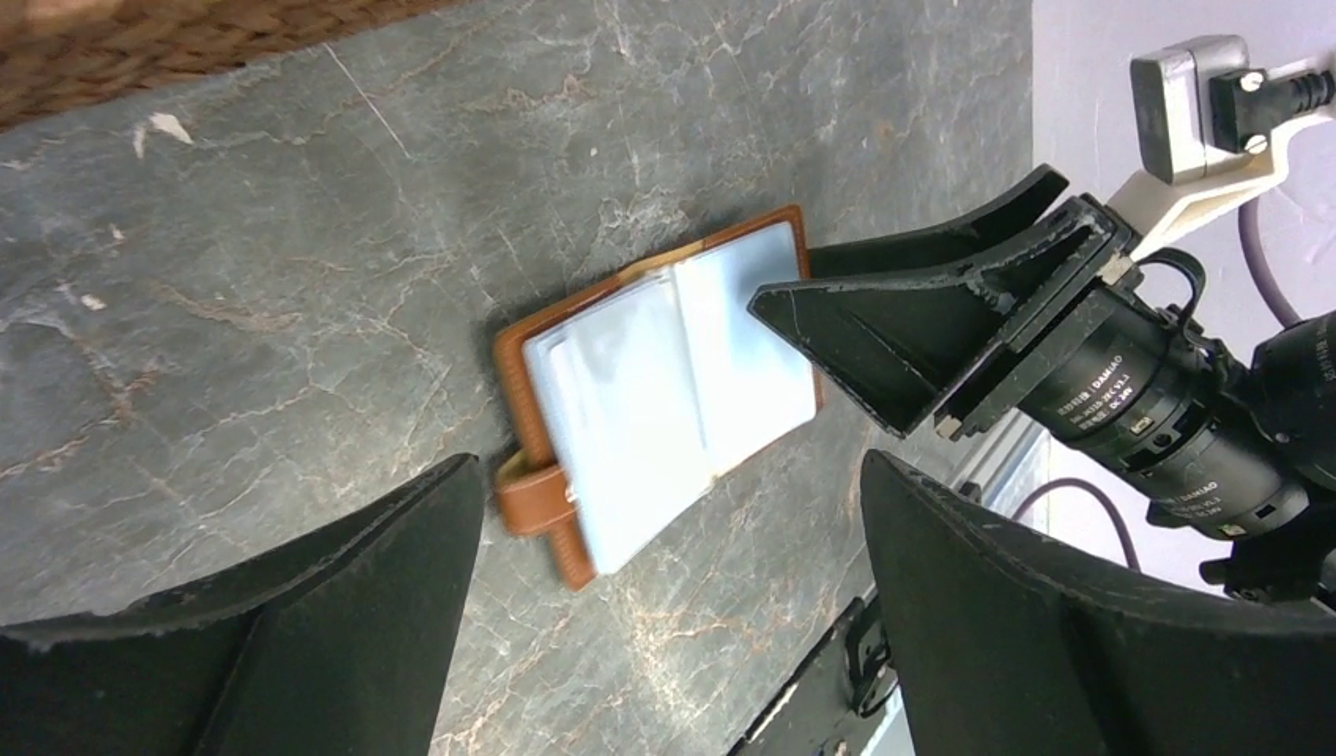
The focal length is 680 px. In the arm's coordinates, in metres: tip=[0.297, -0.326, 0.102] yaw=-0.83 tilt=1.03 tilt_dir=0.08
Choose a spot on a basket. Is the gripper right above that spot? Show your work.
Basket: at (188, 38)
Where the gripper would land: (461, 412)
Offset right in the picture ≈ -0.074 m
Offset up in the picture ≈ 0.080 m
Picture right, in the arm's axes = (cos(yaw), sin(yaw)) = (cos(-0.83), sin(-0.83)) = (0.675, -0.738)
Picture up, in the arm's axes = (-sin(yaw), cos(yaw)) = (0.738, 0.675)
Move = offset right * picture right + offset up * picture up = -0.074 * (0.675, -0.738) + 0.080 * (0.738, 0.675) = (0.009, 0.109) m
Target = tip + move = (0.297, -0.326) + (0.009, 0.109) = (0.306, -0.217) m
Length of the move = sqrt(0.009^2 + 0.109^2) = 0.109 m
Lined up (within 0.02 m)? 0.109 >= 0.02, so no
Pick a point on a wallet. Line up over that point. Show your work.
Wallet: at (656, 386)
Where the gripper would land: (461, 412)
Offset right in the picture ≈ 0.071 m
Offset up in the picture ≈ 0.002 m
Picture right, in the arm's axes = (cos(yaw), sin(yaw)) = (cos(-0.83), sin(-0.83)) = (0.675, -0.738)
Picture up, in the arm's axes = (-sin(yaw), cos(yaw)) = (0.738, 0.675)
Move = offset right * picture right + offset up * picture up = 0.071 * (0.675, -0.738) + 0.002 * (0.738, 0.675) = (0.049, -0.051) m
Target = tip + move = (0.297, -0.326) + (0.049, -0.051) = (0.346, -0.377) m
Length of the move = sqrt(0.049^2 + (-0.051)^2) = 0.071 m
Already lined up (within 0.02 m)? 0.071 >= 0.02, so no
